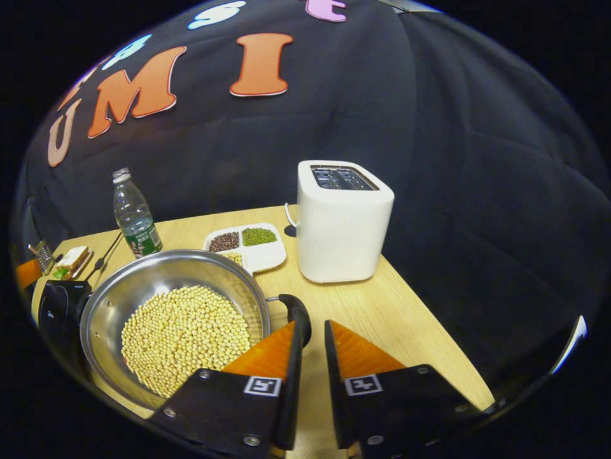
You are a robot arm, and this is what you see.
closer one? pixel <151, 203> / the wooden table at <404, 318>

the wooden table at <404, 318>

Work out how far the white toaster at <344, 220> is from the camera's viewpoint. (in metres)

around 0.227 metres

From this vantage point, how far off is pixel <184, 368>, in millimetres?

around 134 millimetres

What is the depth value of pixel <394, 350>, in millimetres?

around 179 millimetres

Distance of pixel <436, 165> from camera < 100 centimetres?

yes

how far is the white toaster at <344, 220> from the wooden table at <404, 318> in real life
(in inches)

around 6.6 inches

